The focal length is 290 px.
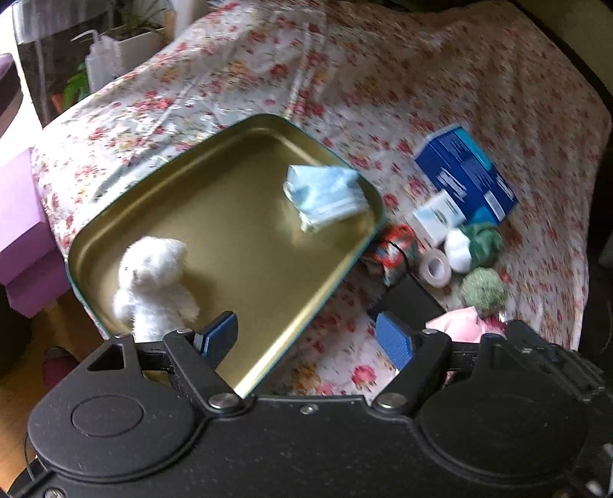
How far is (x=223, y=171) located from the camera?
303 millimetres

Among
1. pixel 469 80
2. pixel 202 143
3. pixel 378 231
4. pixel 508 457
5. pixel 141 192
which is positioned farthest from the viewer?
pixel 469 80

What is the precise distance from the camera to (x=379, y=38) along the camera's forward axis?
0.415 meters

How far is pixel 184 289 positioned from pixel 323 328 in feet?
0.449

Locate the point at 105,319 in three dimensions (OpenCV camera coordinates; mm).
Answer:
(-172, 59, 191)

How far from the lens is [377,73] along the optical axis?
15.90 inches

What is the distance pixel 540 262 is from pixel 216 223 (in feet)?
1.771

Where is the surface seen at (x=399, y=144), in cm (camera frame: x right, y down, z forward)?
(13.7, -16.1, 40.1)

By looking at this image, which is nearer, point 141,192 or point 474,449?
point 474,449

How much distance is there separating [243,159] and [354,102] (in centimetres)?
21.5

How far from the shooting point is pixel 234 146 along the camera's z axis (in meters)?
0.320

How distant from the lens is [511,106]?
56.9cm

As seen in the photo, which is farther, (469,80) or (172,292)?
(469,80)

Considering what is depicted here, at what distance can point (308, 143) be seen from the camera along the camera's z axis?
33.3 centimetres

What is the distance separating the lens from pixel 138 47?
0.409 metres

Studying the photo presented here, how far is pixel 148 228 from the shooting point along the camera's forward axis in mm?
247

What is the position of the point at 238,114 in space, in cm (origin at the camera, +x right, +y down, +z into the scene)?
(-9.5, -18.2, 34.5)

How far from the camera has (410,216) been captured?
34.7cm

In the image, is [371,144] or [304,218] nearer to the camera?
[304,218]

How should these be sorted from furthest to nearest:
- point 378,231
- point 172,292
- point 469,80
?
point 469,80, point 378,231, point 172,292

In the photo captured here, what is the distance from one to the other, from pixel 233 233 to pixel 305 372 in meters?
0.150

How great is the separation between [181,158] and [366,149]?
0.247 m

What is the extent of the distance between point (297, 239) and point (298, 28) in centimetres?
33.2
